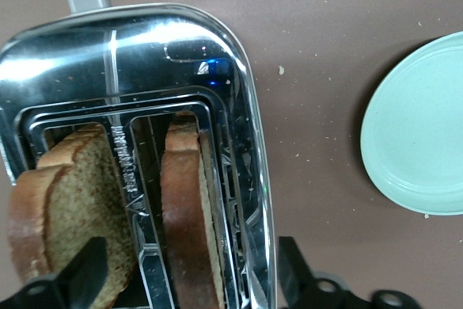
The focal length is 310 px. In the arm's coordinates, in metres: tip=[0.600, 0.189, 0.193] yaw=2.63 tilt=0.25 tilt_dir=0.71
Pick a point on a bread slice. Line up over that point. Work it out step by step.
Bread slice: pixel (66, 202)
Going straight down, the gripper lands at: (193, 244)
Gap right in the picture ≈ -0.065 m
Gap up in the picture ≈ 0.026 m
Picture right, in the arm's axes = (cos(yaw), sin(yaw)) = (cos(2.63), sin(2.63)) = (-0.872, 0.490)
Picture up, in the arm's axes = (-sin(yaw), cos(yaw)) = (-0.490, -0.872)
Move = gap right × picture right + gap up × picture up = -0.065 × (-0.872, 0.490) + 0.026 × (-0.490, -0.872) = (0.044, -0.055) m
Goal = tip + move = (0.600, 0.189) + (0.044, -0.055) = (0.644, 0.134) m
Length of the move = √(0.044² + (-0.055)²) = 0.070 m
Lined up before the move (within 0.02 m)? 0.070 ≥ 0.02, so no
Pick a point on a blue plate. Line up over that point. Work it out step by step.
Blue plate: pixel (412, 121)
Going straight down, the gripper lands at: (193, 244)
Gap right in the picture ≈ 0.213 m
Gap up in the picture ≈ 0.008 m
Picture right, in the arm's axes = (cos(yaw), sin(yaw)) = (cos(2.63), sin(2.63)) = (-0.872, 0.490)
Picture up, in the arm's axes = (-sin(yaw), cos(yaw)) = (-0.490, -0.872)
Move = gap right × picture right + gap up × picture up = 0.213 × (-0.872, 0.490) + 0.008 × (-0.490, -0.872) = (-0.190, 0.097) m
Goal = tip + move = (0.600, 0.189) + (-0.190, 0.097) = (0.410, 0.286) m
Length of the move = √((-0.190)² + 0.097²) = 0.213 m
Lined up before the move (within 0.02 m)? 0.213 ≥ 0.02, so no
